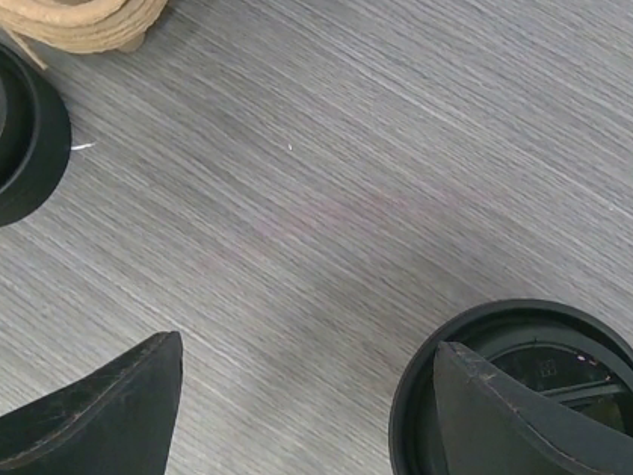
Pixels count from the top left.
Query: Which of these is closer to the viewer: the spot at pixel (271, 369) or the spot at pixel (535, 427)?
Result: The spot at pixel (535, 427).
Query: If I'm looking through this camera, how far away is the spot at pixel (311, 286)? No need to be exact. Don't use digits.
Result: Twenty-nine centimetres.
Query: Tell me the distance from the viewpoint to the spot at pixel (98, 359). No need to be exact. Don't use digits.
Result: Twenty-nine centimetres.
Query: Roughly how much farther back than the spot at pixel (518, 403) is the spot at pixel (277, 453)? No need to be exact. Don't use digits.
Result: Eighteen centimetres.
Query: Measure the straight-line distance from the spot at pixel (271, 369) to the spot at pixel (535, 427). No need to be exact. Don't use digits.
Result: Twenty-one centimetres.
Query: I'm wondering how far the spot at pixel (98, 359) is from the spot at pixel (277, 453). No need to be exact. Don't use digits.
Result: Ten centimetres.
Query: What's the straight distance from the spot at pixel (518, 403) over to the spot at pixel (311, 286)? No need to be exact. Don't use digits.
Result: Twenty centimetres.
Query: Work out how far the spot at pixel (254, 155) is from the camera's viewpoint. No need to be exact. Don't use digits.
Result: Thirty centimetres.
